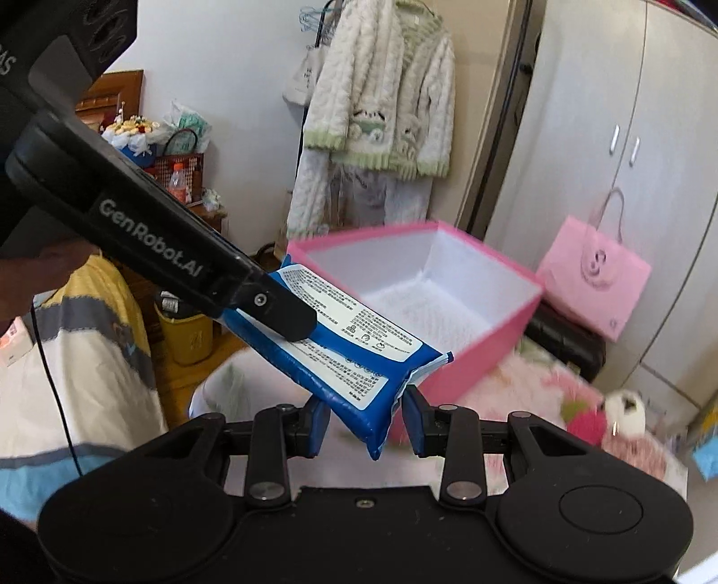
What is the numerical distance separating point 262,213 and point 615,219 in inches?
60.15

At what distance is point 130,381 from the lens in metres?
0.649

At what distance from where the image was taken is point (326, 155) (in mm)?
971

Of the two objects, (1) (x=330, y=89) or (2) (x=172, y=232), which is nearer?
(2) (x=172, y=232)

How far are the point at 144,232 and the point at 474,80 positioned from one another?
4.442ft

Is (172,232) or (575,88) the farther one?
(575,88)

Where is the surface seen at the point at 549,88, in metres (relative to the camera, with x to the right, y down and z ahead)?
(0.583, -0.733, 0.751)

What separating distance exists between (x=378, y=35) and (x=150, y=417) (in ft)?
4.073

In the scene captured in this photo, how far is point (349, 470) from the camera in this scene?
270mm

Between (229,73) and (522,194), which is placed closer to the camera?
(522,194)

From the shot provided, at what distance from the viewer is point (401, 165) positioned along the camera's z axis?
107.2 centimetres

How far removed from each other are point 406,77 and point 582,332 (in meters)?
0.975

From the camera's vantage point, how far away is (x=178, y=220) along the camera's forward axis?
0.081 meters

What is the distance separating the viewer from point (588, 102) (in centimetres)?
68.8

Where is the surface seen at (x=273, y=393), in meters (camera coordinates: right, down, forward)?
(-0.090, 0.073, 0.321)

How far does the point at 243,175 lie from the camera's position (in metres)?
1.402

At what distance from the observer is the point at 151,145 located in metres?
0.891
